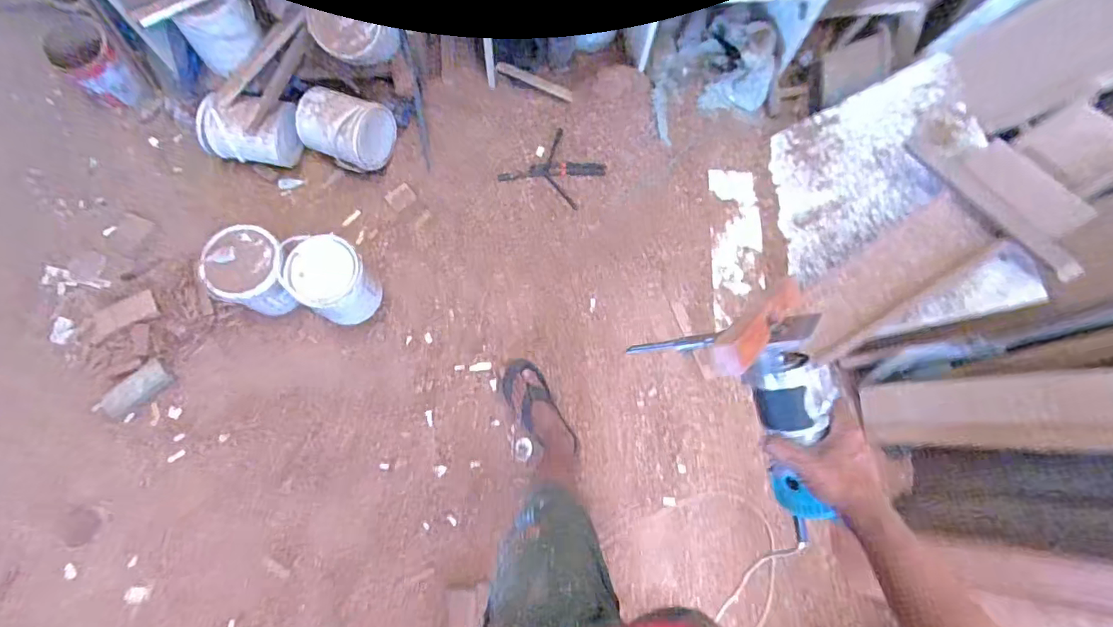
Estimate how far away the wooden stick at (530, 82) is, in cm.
156.8
